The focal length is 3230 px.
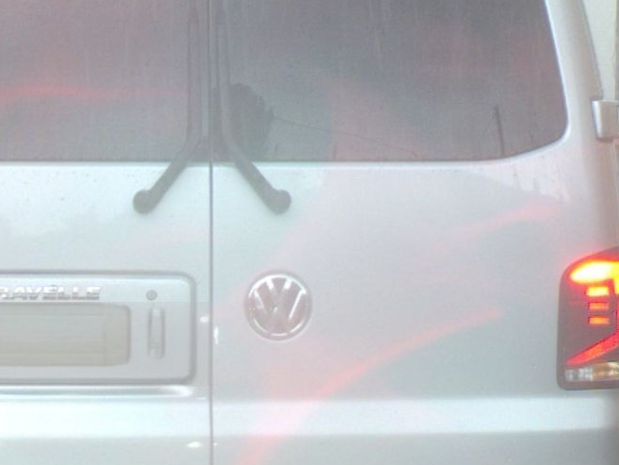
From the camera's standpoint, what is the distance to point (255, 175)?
6.34 metres

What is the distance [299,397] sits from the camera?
20.8 ft

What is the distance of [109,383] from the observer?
632cm

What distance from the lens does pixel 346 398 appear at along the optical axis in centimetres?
636

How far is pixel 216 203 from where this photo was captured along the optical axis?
20.7 ft

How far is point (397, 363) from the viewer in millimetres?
6380
